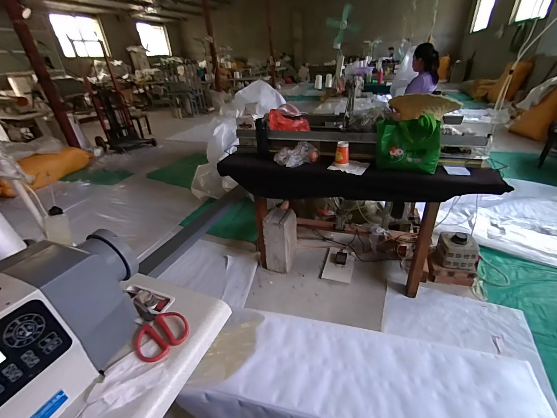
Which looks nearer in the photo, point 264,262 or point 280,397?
point 280,397

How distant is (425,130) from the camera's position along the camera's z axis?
106.8 cm

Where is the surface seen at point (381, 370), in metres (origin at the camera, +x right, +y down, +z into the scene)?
(0.269, 0.421, 0.682)

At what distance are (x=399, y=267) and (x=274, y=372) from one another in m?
1.337

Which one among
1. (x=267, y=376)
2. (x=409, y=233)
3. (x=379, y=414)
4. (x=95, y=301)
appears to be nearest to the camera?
(x=95, y=301)

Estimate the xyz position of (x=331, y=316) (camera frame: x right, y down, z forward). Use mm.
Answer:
(306, 616, 1504)

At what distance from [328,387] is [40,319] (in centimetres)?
61.5

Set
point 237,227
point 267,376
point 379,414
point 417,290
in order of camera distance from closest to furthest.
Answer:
point 379,414 < point 267,376 < point 417,290 < point 237,227

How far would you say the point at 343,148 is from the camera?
4.080 feet

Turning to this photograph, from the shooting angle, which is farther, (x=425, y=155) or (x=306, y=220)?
(x=306, y=220)

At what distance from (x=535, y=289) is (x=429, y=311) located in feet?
2.238

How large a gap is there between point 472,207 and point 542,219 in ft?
2.075

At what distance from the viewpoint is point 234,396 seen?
0.659 meters

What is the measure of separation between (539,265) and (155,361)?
222.0 cm

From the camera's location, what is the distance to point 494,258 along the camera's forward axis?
69.56 inches

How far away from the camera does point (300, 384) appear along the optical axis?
2.155 ft

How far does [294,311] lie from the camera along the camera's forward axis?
1.520m

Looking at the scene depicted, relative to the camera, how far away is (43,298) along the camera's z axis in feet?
1.264

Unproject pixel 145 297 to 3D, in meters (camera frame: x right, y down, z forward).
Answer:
(-0.324, 0.216, 0.641)

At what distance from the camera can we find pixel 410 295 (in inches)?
59.50

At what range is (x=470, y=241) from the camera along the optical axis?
1.514m

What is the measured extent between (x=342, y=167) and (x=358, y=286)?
0.805 m

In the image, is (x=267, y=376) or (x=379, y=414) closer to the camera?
(x=379, y=414)
